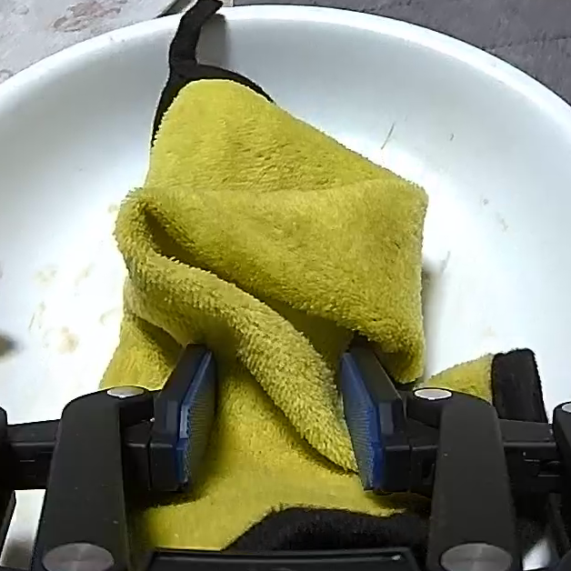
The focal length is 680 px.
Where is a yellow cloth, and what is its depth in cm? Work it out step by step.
Location: (265, 243)
Edges: (124, 307), (422, 334)
Apparent span = √((422 − 124)² + (334 − 307)²) = 299 px
Physical span ≈ 6.8 cm
Distance = focal length × physical span ÷ apparent span = 680 × 6.8 ÷ 299 = 15.5 cm
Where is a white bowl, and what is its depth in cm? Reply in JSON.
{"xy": [543, 243], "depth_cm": 20.2}
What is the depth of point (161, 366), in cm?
14.8
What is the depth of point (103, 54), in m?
0.247
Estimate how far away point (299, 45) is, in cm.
25.9
